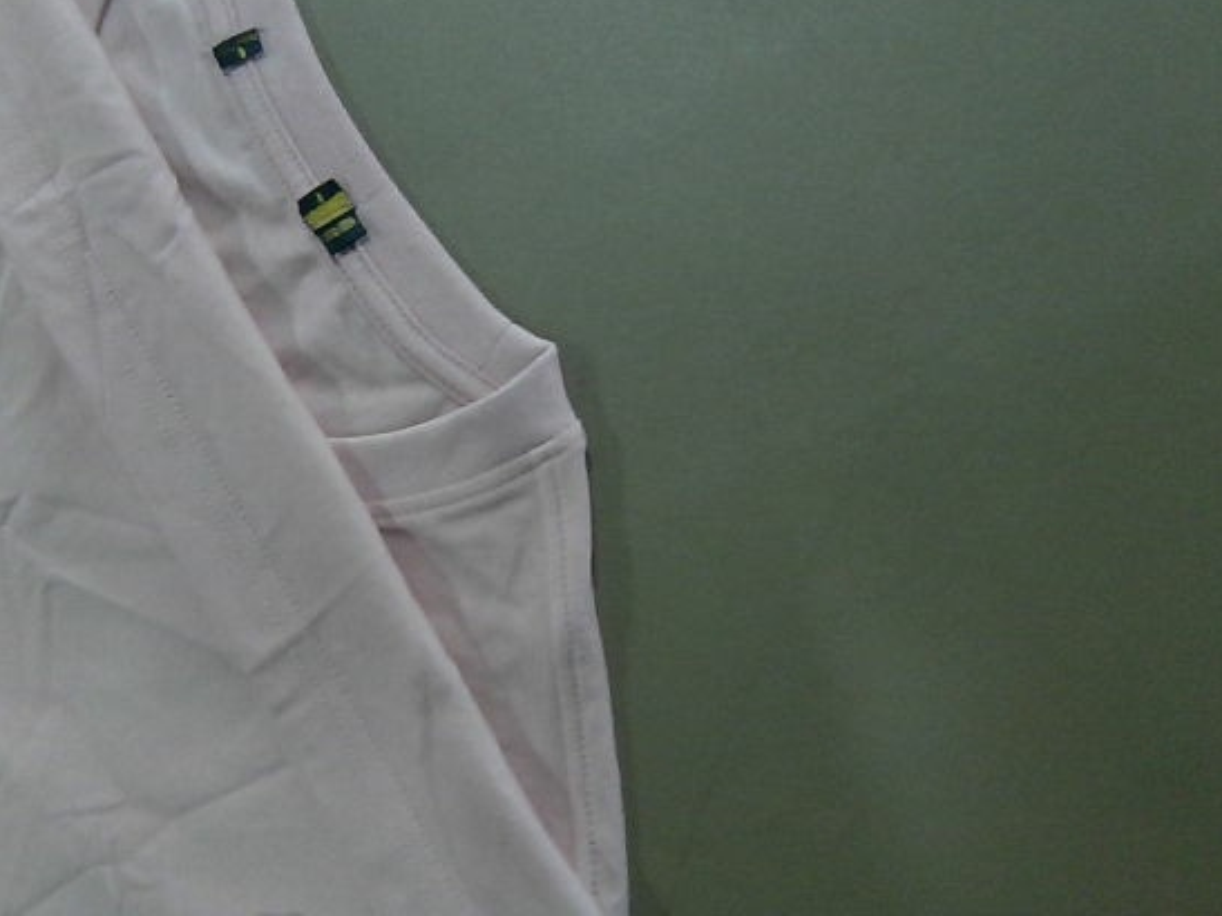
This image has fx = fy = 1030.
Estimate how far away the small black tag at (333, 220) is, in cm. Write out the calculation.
Real size ≈ 1.7 cm
Edge pixels: (313, 189), (351, 247)
Size in pixels = √((351 - 313)² + (247 - 189)²) = 69 px
Depth = focal length · real size / size in pixels = 1030 · 1.7 / 69 = 25.4 cm
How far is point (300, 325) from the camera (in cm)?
25.6
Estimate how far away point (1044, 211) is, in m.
0.230
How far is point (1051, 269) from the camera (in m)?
0.230
